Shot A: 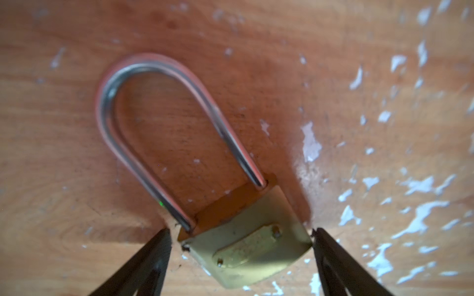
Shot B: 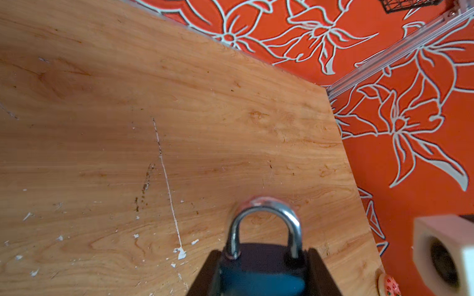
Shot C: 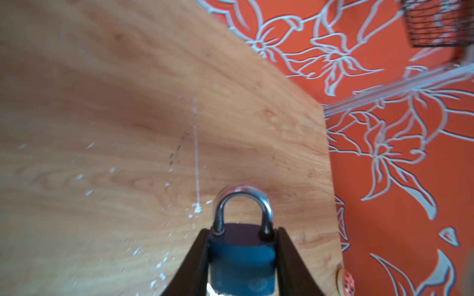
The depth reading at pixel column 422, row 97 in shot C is 541mm.
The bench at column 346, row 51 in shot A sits 69mm from the camera.
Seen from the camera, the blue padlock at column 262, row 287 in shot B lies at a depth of 83mm.
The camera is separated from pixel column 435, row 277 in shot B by 92mm.
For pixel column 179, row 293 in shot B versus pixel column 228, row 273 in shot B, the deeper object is pixel column 179, row 293 in shot B.
